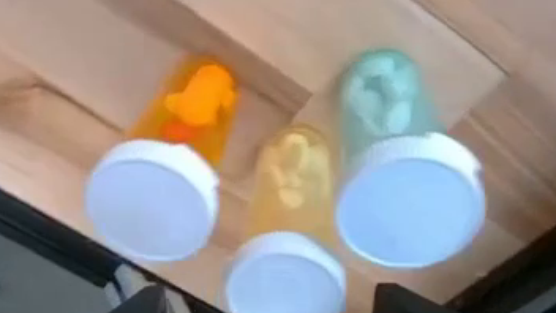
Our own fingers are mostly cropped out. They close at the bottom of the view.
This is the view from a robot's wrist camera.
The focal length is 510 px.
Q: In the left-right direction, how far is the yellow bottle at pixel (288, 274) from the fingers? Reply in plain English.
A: For the yellow bottle at pixel (288, 274): 0.2 cm right.
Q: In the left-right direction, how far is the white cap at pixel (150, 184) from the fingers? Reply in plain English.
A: For the white cap at pixel (150, 184): 2.6 cm left.
